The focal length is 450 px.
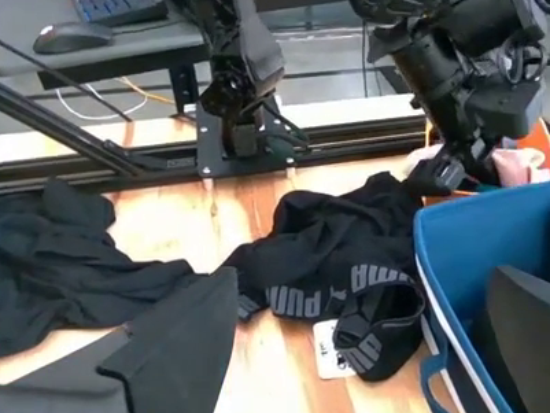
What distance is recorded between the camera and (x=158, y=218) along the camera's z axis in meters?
0.55

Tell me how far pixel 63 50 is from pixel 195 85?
22.7 centimetres

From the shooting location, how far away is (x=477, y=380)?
23.4 centimetres

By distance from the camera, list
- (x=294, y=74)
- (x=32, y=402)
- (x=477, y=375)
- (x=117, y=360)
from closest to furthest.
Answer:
(x=32, y=402) → (x=117, y=360) → (x=477, y=375) → (x=294, y=74)

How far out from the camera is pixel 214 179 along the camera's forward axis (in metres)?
0.58

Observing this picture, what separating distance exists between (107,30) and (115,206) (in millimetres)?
433

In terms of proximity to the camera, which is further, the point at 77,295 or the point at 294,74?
the point at 294,74

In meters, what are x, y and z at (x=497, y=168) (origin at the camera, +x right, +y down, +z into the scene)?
(0.237, -0.041, 0.448)

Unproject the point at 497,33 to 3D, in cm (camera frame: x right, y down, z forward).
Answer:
(19.0, -14.8, 35.9)

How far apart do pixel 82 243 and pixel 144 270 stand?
0.06m

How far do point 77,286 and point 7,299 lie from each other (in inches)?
2.16

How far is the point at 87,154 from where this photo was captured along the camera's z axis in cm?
56.2

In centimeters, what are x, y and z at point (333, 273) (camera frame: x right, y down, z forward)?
(5.4, 6.1, 39.8)

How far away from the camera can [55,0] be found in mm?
1063

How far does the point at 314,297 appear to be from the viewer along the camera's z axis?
0.41 metres

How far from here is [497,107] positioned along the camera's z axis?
1.189 feet

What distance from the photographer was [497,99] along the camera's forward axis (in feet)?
1.21

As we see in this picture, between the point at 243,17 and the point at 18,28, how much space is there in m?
0.65

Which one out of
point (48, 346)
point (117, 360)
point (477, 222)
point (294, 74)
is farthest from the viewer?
point (294, 74)

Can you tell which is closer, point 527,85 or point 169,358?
point 169,358

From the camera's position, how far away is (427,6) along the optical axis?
36.9 cm

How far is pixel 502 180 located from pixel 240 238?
29.5cm
